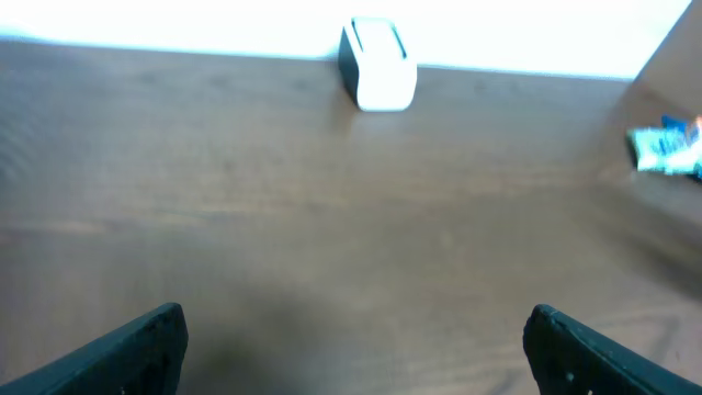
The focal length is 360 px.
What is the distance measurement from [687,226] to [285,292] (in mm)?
515

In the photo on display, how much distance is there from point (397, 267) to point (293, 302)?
96 mm

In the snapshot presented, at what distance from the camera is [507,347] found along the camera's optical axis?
0.278 metres

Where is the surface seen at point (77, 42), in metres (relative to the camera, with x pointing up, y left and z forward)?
(0.207, 0.367, 0.467)

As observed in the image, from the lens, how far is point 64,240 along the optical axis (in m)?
0.268

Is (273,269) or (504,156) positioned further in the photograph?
(504,156)

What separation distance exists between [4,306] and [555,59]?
3.100 ft

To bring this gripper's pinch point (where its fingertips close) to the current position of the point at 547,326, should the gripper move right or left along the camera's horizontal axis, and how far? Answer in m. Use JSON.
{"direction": "right", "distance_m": 0.047}

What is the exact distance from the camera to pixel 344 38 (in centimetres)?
49.2

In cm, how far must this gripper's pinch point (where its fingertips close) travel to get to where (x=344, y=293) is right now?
19.3

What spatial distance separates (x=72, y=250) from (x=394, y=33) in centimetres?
45.5

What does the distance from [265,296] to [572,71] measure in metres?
0.878

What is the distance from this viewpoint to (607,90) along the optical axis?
0.790 metres

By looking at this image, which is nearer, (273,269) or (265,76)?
(273,269)

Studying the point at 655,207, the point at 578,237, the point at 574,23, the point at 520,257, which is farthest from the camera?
the point at 574,23

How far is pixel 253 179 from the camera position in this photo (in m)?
0.357

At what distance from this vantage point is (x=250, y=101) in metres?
0.461

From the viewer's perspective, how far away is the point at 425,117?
52.4 cm

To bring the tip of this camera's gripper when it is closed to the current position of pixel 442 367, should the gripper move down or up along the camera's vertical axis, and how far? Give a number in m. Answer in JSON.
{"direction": "down", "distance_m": 0.088}

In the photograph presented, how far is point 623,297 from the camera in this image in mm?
340

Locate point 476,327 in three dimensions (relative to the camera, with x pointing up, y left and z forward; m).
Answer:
(-0.104, -0.098, 0.284)

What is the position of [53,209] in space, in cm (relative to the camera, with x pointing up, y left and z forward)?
(-0.9, 24.4, 28.6)

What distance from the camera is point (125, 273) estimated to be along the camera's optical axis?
0.849ft

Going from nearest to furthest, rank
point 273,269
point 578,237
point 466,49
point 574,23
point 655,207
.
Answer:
point 273,269 → point 578,237 → point 655,207 → point 466,49 → point 574,23

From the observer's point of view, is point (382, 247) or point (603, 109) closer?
point (382, 247)

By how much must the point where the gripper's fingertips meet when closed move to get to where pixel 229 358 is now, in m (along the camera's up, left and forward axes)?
(-0.071, 0.080, 0.136)

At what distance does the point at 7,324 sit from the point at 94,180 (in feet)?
0.445
